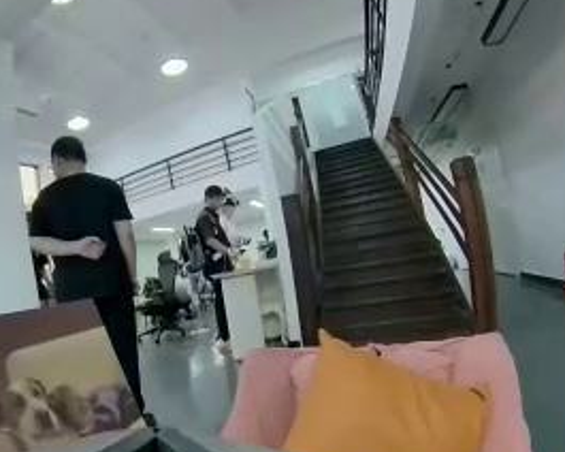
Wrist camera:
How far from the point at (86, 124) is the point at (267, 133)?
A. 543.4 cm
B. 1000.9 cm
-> A
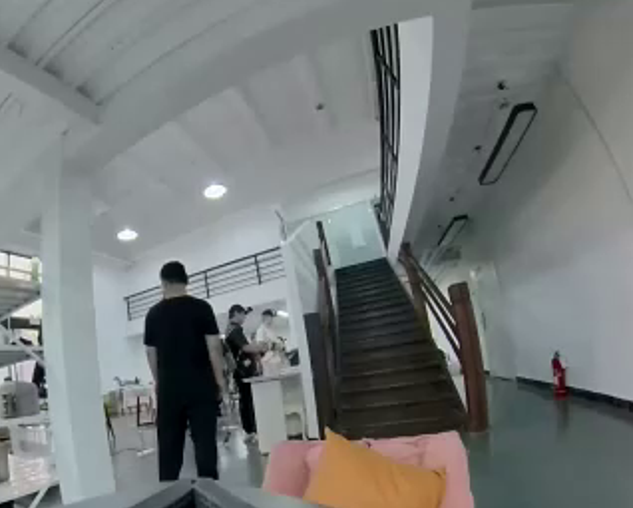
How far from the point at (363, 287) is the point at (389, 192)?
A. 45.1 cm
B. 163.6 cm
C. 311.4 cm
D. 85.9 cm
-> B
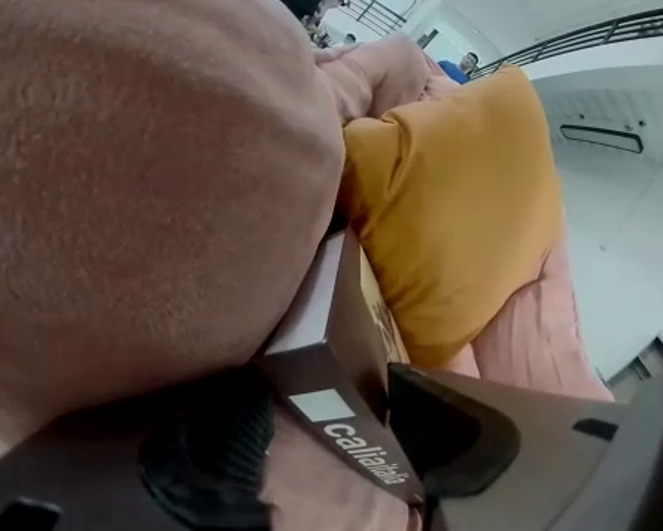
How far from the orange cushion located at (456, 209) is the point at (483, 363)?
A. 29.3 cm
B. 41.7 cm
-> A
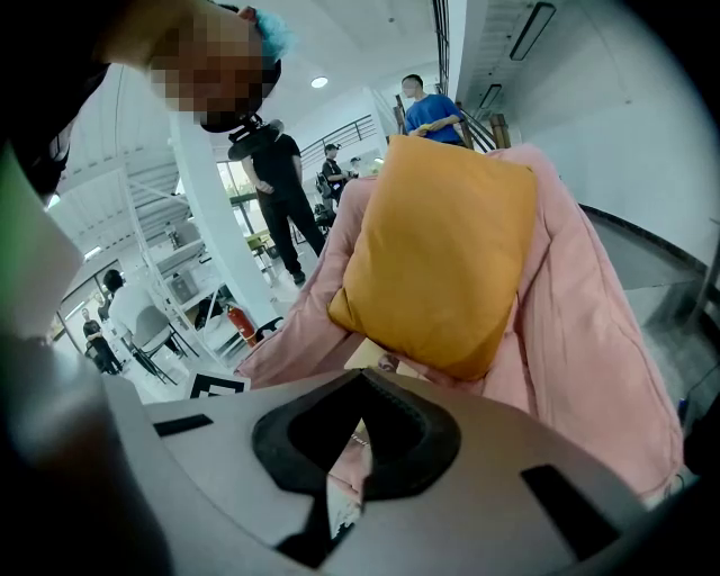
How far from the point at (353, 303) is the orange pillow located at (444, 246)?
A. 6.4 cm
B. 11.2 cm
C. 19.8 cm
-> C
